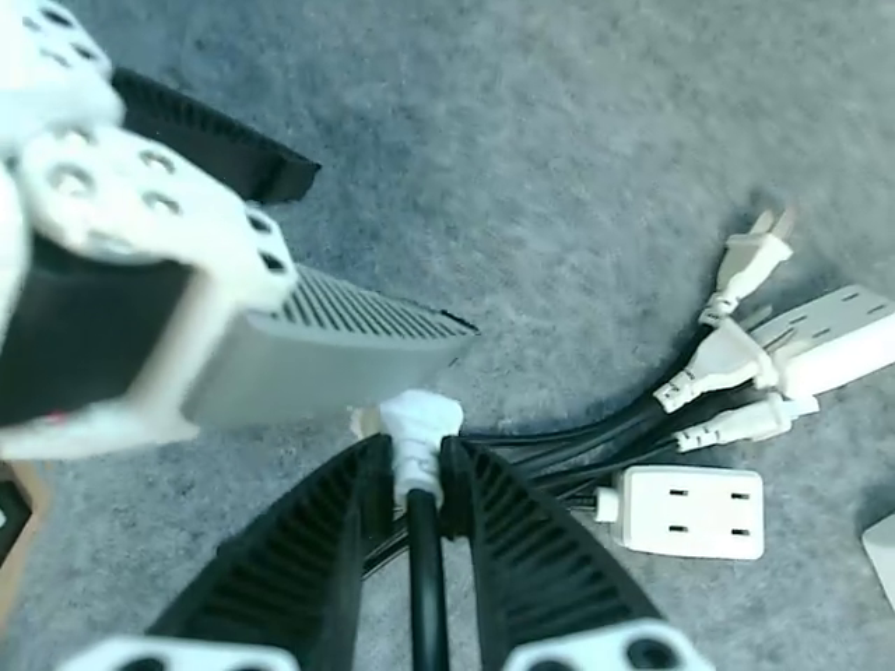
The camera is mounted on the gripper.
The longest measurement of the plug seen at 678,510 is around 0.055 m.
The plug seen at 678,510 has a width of 0.029 m.
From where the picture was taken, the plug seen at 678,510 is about 0.215 m away.
